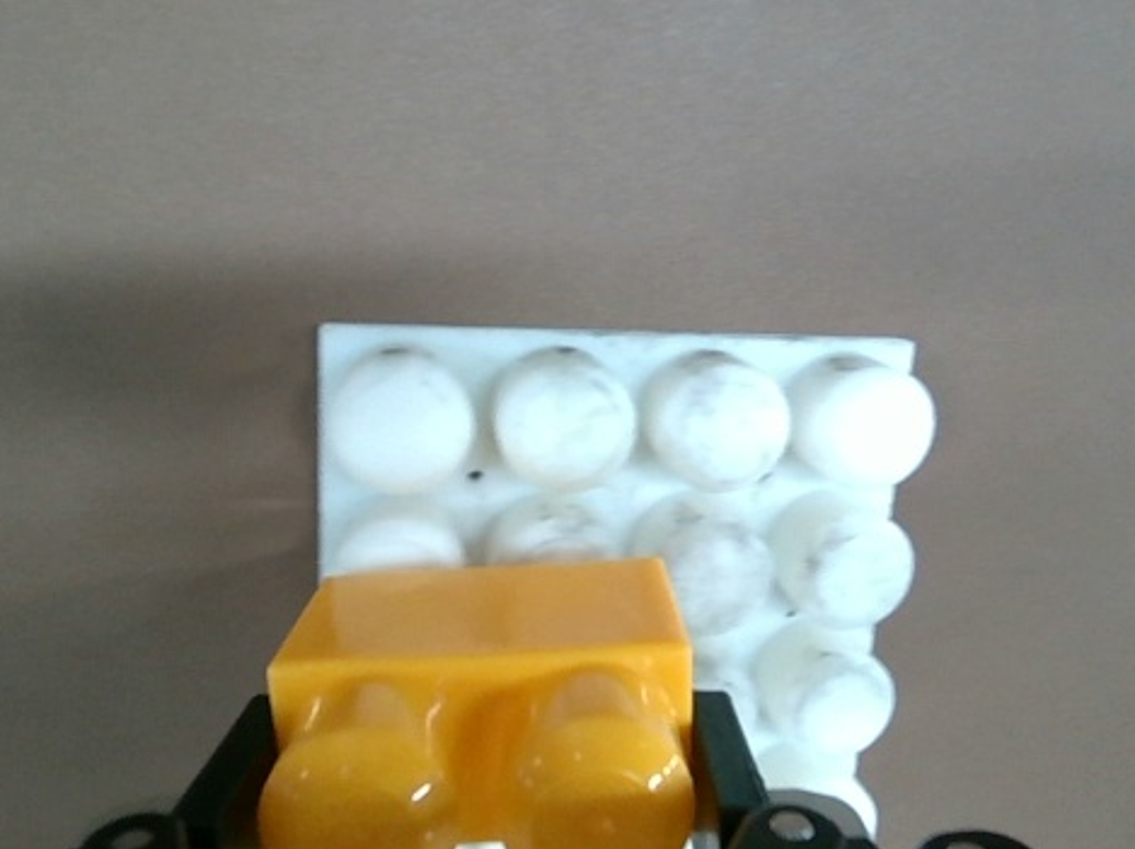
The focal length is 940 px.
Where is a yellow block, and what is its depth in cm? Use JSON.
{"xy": [477, 734], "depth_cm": 13.6}
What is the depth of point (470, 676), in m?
0.137
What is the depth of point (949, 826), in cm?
24.6
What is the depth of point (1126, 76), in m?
0.207
